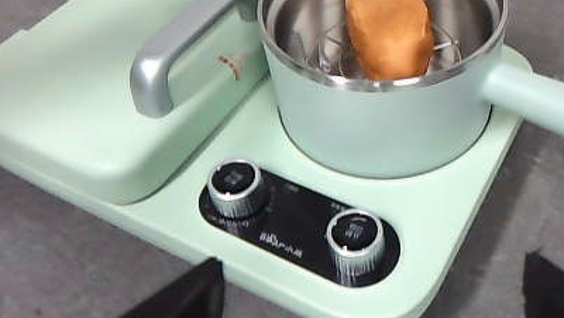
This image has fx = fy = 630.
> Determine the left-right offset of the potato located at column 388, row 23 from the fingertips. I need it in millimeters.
right 11 millimeters
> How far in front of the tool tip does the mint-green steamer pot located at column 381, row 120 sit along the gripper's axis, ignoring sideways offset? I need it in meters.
0.240 meters
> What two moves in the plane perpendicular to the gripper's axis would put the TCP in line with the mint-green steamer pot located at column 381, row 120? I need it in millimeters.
right 6 millimeters, then down 60 millimeters
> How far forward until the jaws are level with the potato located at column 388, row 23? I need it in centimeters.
28.2 centimeters
